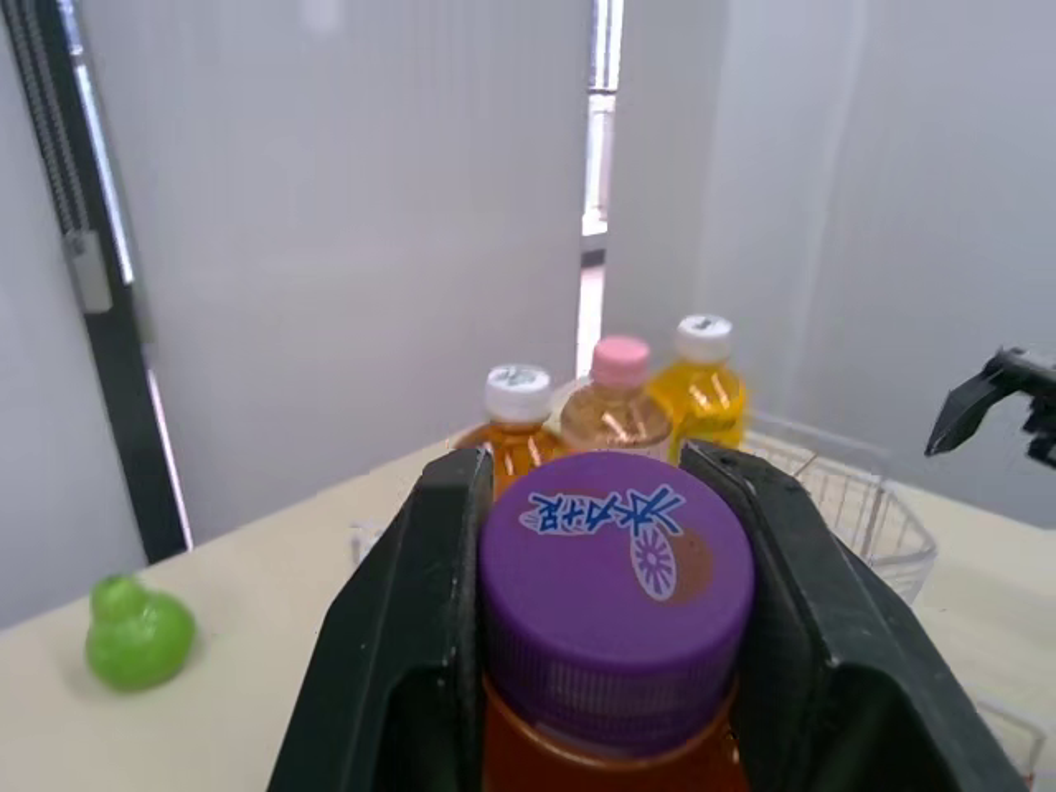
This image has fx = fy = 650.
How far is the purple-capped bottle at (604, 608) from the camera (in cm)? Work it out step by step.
True size ~ 2.7 cm
Endpoints: (484, 608), (749, 608)
Apparent size = 749 - 484 = 265 px
Distance = focal length * true size / apparent size = 650 * 2.7 / 265 = 6.6 cm
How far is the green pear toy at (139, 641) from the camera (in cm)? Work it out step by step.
True size ~ 7.3 cm
Endpoints: (135, 689), (145, 590)
Apparent size = sqrt((145 - 135)**2 + (689 - 590)**2) = 100 px
Distance = focal length * true size / apparent size = 650 * 7.3 / 100 = 47.5 cm
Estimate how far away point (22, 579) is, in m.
0.66
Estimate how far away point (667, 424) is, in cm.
34.7
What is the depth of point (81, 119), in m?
0.57
